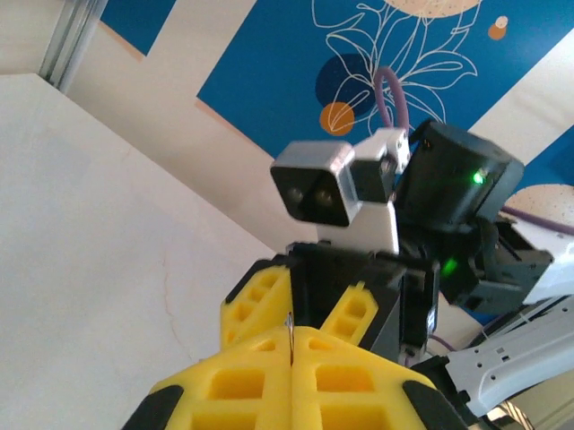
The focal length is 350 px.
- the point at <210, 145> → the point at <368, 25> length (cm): 35.2
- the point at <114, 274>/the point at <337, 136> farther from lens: point at <337, 136>
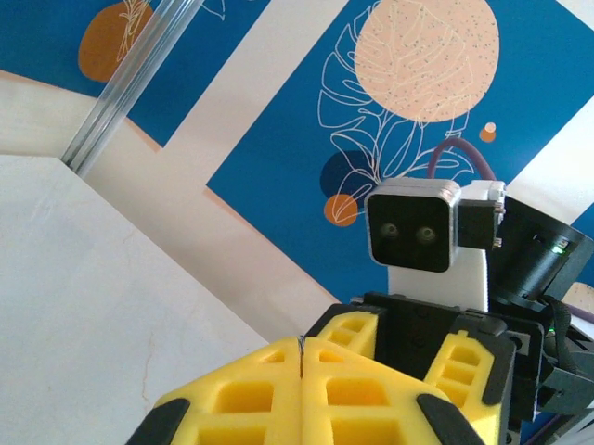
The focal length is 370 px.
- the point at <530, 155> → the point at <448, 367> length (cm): 61.0
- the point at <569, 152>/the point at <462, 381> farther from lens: point at <569, 152>
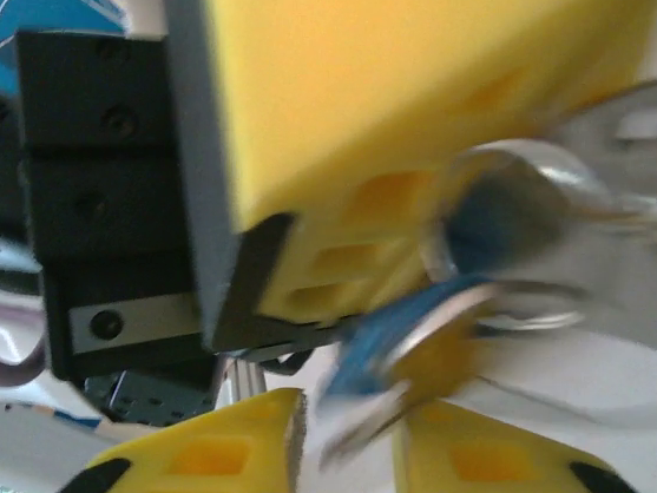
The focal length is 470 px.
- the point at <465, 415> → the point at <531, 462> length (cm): 1.4
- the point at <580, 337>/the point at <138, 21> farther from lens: point at <580, 337>
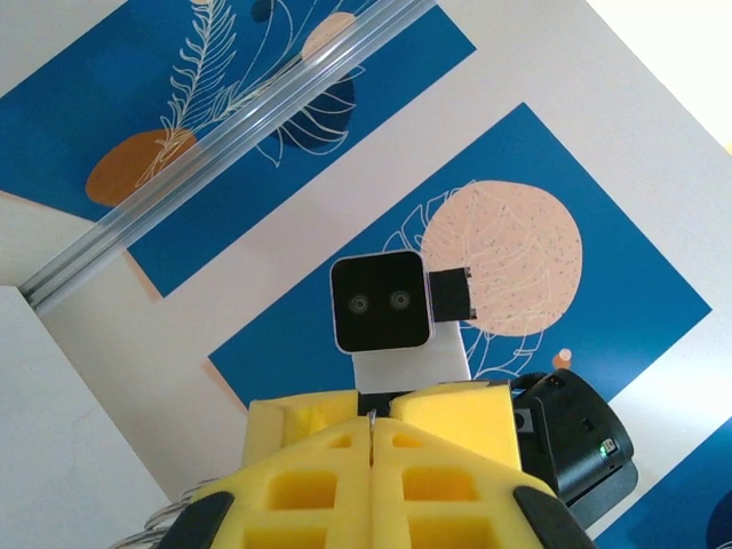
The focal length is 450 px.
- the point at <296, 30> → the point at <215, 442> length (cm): 58.8
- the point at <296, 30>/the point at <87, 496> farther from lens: point at <296, 30>
